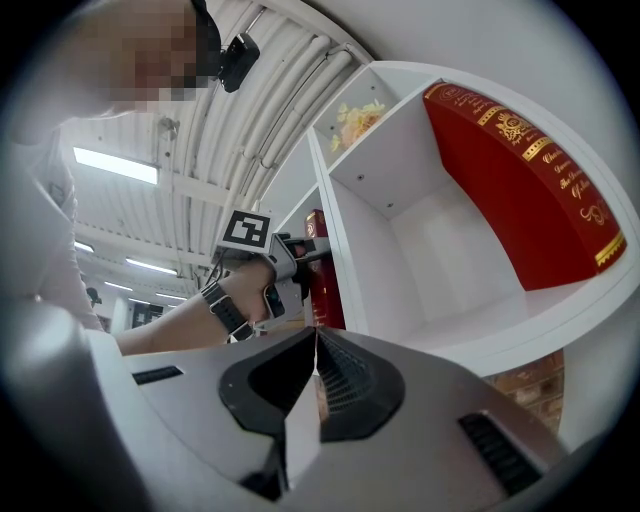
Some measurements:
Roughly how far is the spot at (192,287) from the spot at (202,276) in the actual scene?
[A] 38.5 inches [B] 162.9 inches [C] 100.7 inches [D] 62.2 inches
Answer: [A] 38.5 inches
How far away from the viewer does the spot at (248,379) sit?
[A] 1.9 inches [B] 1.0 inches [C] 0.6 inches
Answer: [A] 1.9 inches
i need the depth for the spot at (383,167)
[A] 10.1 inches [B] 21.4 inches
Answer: [A] 10.1 inches
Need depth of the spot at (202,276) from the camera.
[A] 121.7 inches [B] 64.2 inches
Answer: [A] 121.7 inches
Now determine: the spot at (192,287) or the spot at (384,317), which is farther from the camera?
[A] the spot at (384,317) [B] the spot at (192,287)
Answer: [B] the spot at (192,287)
